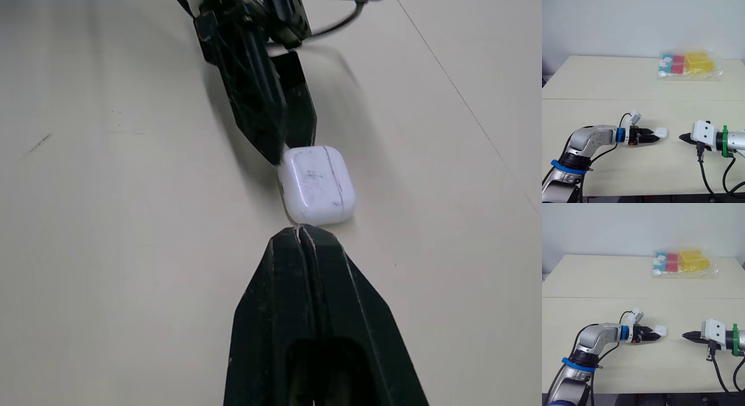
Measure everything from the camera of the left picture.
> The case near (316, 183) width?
A grasp on the case near (316, 183) requires a jaw opening of about 4.5 centimetres.
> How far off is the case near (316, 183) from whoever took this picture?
Measured from the camera, the case near (316, 183) is 20.1 centimetres away.
